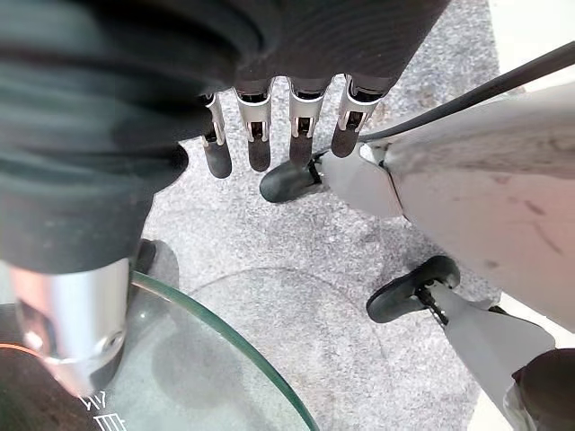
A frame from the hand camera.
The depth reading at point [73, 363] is 6.4 cm.
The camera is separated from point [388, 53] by 6.4 cm.
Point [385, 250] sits 58.2 cm from the camera.
